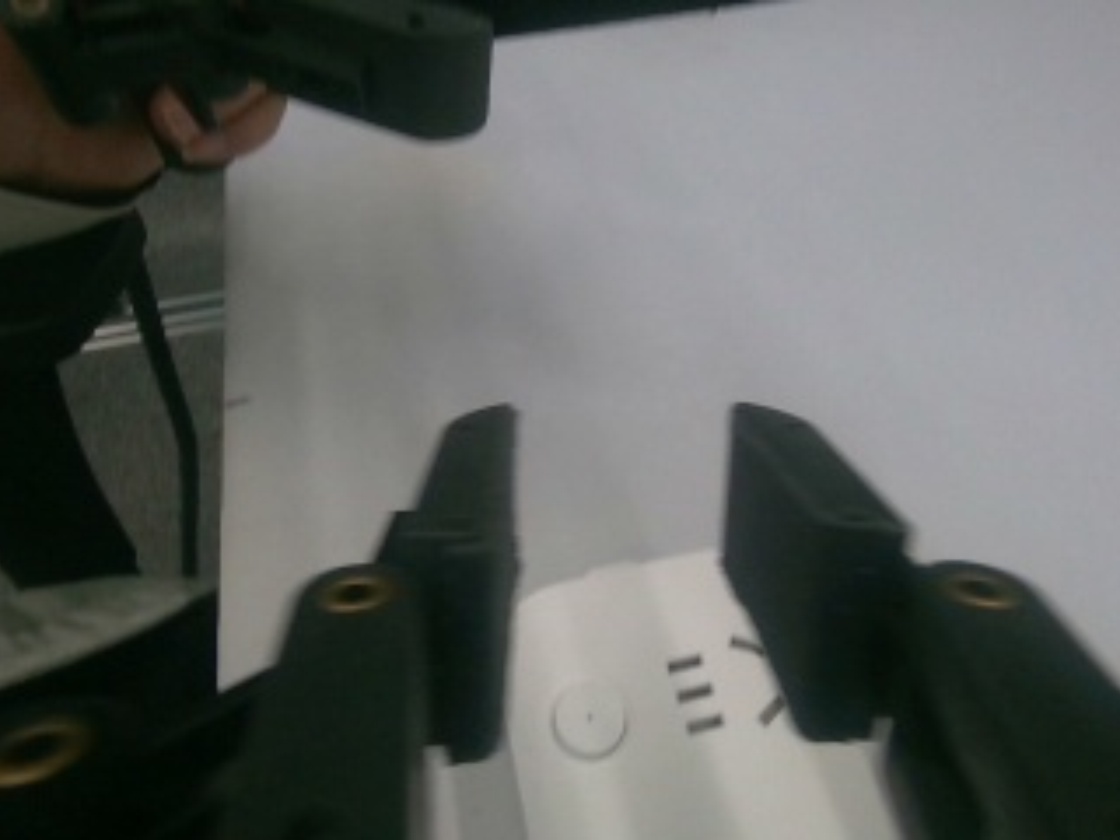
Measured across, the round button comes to 14 mm.
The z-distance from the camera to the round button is 153 mm.
